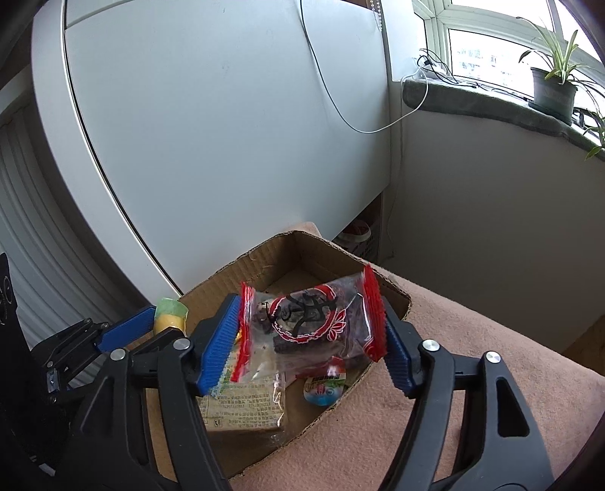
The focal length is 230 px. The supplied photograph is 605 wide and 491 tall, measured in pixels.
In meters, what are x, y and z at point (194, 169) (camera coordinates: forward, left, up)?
(0.241, 0.126, 0.081)

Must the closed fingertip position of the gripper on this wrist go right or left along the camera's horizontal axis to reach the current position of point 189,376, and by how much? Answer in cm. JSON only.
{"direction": "left", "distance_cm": 4.0}

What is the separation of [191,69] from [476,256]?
784 mm

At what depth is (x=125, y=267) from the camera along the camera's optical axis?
202 mm

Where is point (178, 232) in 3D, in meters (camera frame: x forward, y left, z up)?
(0.252, 0.151, 0.008)

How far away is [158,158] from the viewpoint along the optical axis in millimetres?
202

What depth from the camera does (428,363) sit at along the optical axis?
0.213 feet

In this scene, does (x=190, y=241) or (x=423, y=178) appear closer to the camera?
(x=190, y=241)

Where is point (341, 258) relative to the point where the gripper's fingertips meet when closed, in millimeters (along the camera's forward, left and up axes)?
(102, -37, 17)

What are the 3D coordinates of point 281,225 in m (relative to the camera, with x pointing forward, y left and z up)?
(0.388, 0.037, 0.022)

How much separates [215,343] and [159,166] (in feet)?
0.691

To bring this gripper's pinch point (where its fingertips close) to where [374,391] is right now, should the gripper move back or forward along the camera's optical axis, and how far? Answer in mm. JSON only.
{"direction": "forward", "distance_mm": 43}

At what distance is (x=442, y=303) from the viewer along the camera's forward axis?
22.2 cm

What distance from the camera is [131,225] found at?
0.202 m

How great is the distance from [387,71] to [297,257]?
530 mm

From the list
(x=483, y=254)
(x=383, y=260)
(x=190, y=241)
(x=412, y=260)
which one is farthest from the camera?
(x=383, y=260)

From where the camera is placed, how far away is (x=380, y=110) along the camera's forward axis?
19.27 inches

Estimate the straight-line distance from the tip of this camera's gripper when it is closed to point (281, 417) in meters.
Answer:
0.102

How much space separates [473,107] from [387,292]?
0.497 metres

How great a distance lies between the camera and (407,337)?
7.9 centimetres

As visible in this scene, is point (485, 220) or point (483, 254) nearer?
point (485, 220)

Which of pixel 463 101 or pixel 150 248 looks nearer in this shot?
pixel 150 248

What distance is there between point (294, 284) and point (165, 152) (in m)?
0.216

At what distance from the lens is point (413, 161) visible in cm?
57.1

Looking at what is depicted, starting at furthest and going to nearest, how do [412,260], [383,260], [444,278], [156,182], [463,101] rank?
[383,260] → [412,260] → [444,278] → [463,101] → [156,182]

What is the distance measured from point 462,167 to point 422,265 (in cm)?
39.0

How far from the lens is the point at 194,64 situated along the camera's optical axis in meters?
0.182
